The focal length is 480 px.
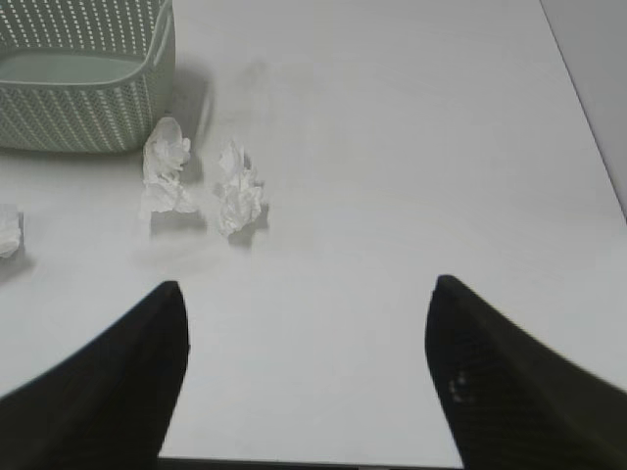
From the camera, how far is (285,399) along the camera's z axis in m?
0.321

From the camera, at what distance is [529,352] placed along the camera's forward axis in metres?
0.085

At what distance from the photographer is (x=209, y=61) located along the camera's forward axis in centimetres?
50.4

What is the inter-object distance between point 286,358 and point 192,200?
0.157 metres

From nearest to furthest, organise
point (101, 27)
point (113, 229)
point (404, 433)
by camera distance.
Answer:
point (404, 433)
point (113, 229)
point (101, 27)

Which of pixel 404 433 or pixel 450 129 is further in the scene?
pixel 450 129

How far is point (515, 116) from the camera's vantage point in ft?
1.597

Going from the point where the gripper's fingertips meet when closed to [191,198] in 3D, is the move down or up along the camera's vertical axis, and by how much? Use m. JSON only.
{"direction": "up", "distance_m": 0.040}

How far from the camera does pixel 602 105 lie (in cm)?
47.4

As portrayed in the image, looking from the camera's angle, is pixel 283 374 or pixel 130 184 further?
pixel 130 184

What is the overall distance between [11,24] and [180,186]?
246mm

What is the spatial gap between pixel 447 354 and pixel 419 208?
0.317 meters

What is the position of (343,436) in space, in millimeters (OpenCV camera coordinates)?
(18, 141, 311)

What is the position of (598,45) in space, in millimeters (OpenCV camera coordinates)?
(285, -173, 489)

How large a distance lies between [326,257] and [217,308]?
93mm

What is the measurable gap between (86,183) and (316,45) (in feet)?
0.918

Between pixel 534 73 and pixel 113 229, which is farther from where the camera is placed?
pixel 534 73

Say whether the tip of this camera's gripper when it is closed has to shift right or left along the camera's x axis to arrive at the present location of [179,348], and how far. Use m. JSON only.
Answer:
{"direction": "left", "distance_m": 0.030}

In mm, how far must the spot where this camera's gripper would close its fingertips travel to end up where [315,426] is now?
221

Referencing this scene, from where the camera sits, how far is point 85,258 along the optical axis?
1.215 ft

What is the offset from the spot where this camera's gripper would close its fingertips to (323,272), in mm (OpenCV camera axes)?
(8, 18, 255)

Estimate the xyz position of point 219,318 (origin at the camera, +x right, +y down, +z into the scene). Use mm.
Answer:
(-70, 74, 350)

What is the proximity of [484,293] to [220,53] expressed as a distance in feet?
1.169

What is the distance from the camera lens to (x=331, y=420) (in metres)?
0.316

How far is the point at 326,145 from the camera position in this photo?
1.476ft

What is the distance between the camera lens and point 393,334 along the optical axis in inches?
13.82

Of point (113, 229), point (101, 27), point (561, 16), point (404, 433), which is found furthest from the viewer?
point (561, 16)
